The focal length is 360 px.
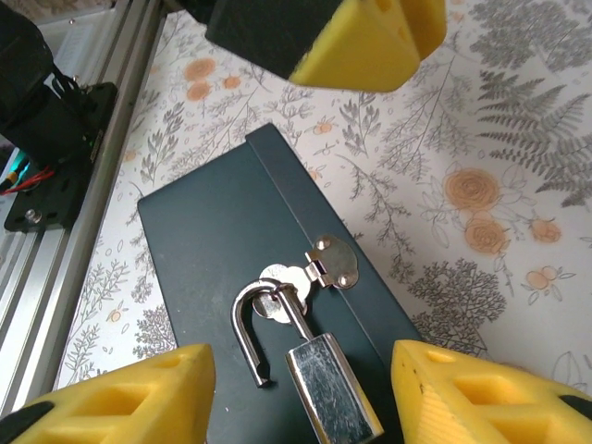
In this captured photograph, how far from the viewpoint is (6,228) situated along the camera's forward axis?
0.341 metres

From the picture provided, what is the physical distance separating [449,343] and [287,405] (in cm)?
15.3

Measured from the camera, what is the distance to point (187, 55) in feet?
1.467

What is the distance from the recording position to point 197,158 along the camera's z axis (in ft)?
1.153

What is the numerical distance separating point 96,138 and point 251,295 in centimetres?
34.1

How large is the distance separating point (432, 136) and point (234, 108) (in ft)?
0.656

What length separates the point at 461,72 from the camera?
1.129 ft

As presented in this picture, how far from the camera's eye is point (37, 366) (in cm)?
26.9

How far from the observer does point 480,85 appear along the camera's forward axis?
1.086 feet

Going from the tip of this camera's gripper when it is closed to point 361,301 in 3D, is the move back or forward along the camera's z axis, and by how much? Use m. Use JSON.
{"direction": "forward", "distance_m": 0.030}

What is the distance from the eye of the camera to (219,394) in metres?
0.118

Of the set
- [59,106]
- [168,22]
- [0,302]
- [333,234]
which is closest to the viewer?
[333,234]

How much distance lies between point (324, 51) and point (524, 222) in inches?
8.75

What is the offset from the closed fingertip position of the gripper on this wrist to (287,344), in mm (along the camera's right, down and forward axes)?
(-5, 6, 28)

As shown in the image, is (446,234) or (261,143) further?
(446,234)

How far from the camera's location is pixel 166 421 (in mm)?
62

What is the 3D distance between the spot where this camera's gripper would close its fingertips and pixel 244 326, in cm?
3.7

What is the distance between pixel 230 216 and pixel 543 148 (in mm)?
267

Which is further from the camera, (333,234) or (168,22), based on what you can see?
(168,22)

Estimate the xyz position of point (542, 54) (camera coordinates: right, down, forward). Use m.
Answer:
(0.230, -0.158, 0.337)

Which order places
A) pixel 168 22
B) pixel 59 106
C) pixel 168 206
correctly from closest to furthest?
pixel 168 206 < pixel 59 106 < pixel 168 22

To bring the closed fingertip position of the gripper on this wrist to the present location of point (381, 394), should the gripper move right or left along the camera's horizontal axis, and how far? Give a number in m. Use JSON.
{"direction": "right", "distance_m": 0.024}

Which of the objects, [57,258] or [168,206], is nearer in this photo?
[168,206]

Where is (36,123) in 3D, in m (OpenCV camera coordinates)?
(-0.240, -0.090, 0.327)

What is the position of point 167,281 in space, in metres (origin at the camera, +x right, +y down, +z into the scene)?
(-0.051, 0.024, 0.142)

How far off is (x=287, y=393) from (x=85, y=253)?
287 millimetres

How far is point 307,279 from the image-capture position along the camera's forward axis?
0.421ft
